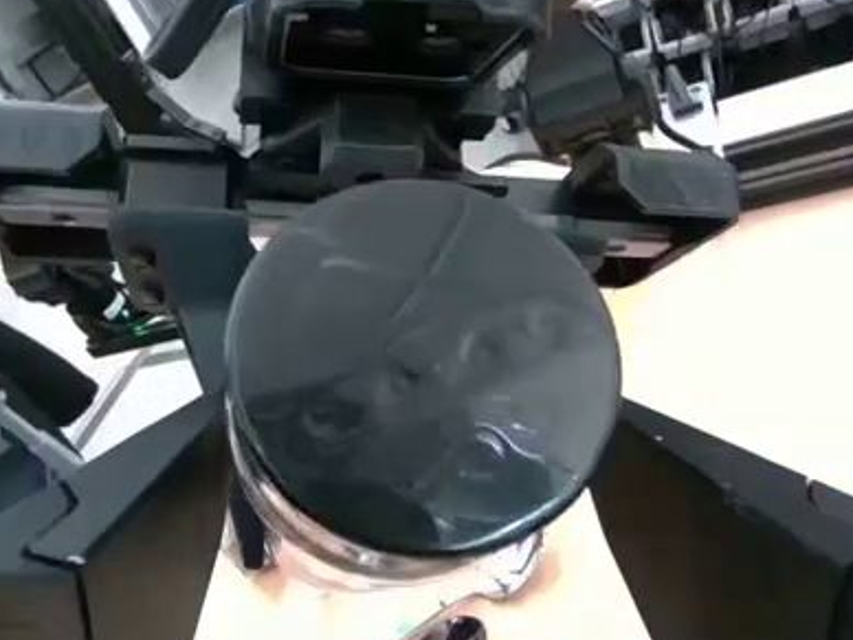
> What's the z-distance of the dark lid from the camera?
It's roughly 3.1 inches from the lens.
